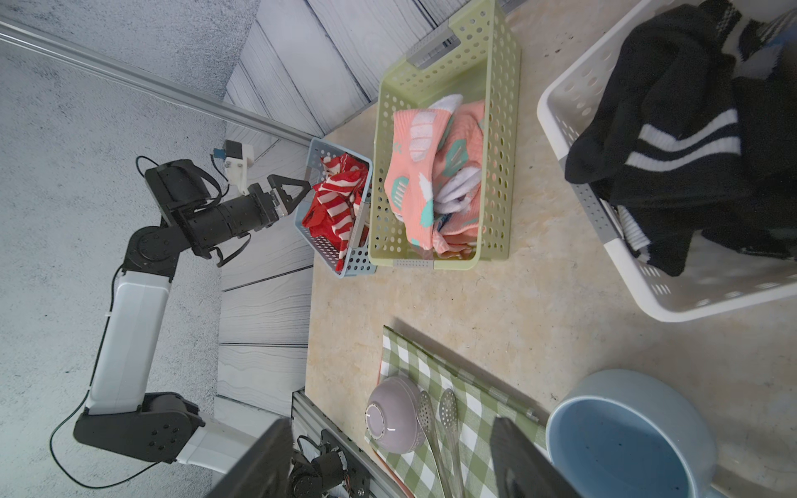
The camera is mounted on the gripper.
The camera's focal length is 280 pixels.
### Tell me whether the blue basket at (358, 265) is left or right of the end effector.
left

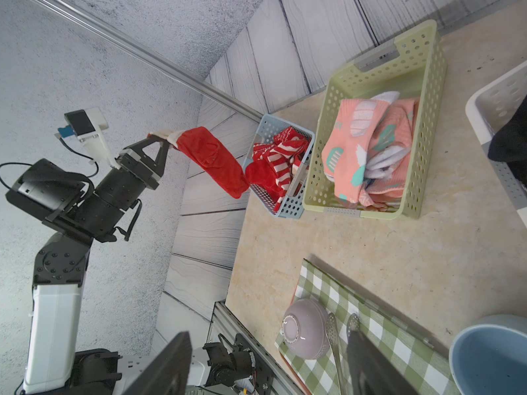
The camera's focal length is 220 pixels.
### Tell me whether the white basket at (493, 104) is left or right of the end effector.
right

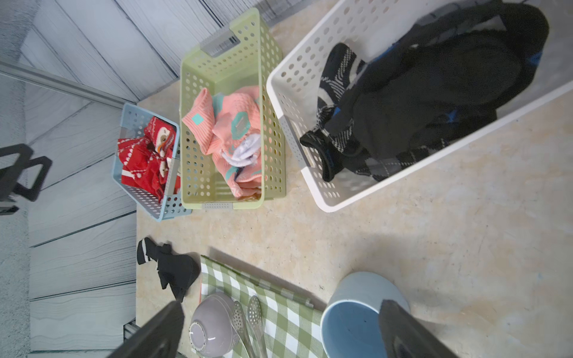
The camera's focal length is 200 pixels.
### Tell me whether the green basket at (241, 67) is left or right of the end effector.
left

